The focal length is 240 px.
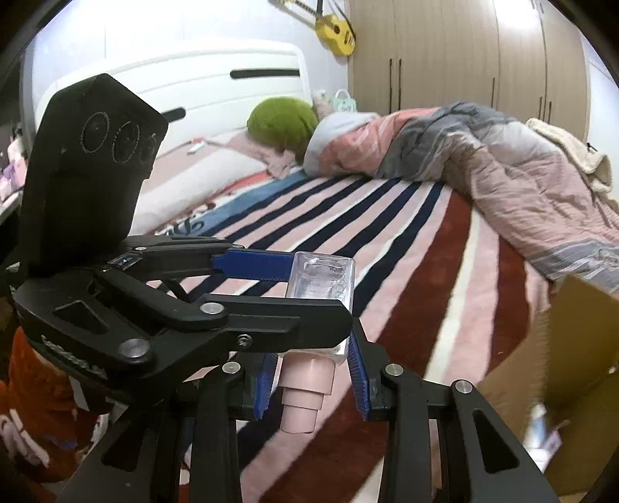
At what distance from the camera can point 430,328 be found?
273mm

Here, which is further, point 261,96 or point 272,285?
point 261,96

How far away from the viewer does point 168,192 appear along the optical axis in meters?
0.52

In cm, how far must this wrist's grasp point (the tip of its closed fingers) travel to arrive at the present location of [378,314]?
19.8

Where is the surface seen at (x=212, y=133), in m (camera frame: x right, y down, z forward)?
(-0.429, -0.578, 0.883)

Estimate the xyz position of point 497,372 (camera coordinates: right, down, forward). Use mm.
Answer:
(194, 112, 168)

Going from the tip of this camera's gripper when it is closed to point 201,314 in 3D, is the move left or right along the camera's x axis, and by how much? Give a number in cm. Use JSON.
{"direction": "left", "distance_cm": 3.0}

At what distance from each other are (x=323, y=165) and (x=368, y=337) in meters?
0.54

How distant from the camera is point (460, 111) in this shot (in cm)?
50.4

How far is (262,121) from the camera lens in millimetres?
666

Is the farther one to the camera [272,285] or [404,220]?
[404,220]

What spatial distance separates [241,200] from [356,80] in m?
1.92

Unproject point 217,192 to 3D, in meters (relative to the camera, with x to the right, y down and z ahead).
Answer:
(-0.251, -0.194, 0.598)

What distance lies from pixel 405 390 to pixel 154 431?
73 millimetres

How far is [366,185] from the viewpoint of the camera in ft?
2.13

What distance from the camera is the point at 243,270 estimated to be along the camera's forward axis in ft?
0.43

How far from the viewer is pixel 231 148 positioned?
71.8cm

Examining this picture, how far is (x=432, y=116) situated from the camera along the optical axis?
0.53 meters

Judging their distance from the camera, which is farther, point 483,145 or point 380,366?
point 483,145

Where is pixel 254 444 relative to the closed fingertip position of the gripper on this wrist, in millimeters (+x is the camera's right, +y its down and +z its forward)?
(-57, 149, 58)

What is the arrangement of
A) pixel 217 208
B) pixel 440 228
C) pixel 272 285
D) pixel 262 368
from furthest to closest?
pixel 217 208
pixel 440 228
pixel 272 285
pixel 262 368

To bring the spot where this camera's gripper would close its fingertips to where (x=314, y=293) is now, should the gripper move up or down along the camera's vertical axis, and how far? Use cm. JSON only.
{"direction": "up", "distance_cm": 2.3}

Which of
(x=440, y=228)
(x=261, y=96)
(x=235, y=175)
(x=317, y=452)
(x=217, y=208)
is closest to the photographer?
(x=317, y=452)

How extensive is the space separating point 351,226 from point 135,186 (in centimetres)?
42.1

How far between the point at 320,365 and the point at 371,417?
3.4 cm

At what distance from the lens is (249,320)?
0.06 meters

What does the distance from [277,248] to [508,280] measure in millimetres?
440
